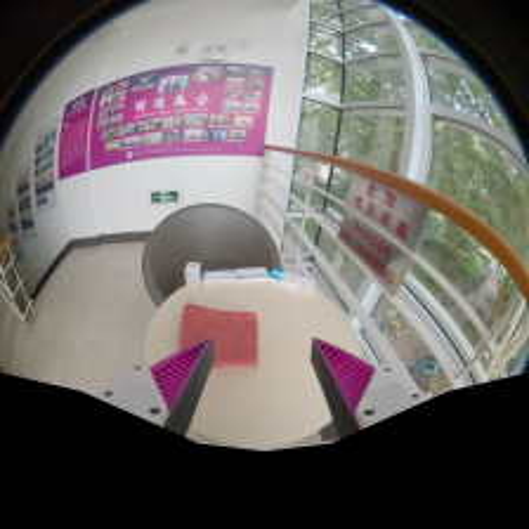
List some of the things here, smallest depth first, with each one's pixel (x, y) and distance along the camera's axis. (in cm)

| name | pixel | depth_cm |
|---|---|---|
| red cloth | [232, 334] | 48.0 |
| white box | [192, 270] | 62.7 |
| white toothpaste box | [211, 275] | 69.2 |
| white toothpaste box | [296, 282] | 70.7 |
| white toothpaste box | [251, 275] | 72.1 |
| gray chair | [209, 234] | 126.7 |
| green exit sign | [157, 197] | 213.9 |

